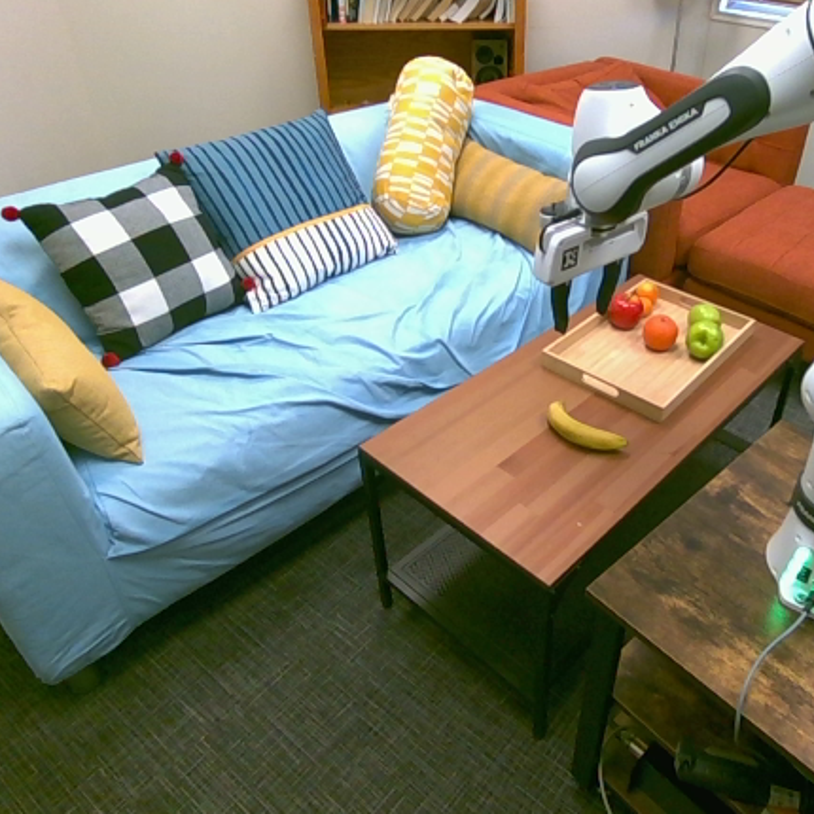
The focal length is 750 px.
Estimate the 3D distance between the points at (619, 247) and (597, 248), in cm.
5.2
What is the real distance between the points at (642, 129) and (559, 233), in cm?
21.6
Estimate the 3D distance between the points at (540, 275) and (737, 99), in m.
0.367
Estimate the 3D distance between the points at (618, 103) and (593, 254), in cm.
21.5
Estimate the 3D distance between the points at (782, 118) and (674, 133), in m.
0.106
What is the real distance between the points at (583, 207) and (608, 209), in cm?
3.4
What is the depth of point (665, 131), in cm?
78.9
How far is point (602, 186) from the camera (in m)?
0.850
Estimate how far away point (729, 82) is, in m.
0.736
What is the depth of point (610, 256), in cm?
108.4
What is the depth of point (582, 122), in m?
0.946
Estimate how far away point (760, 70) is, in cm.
72.8
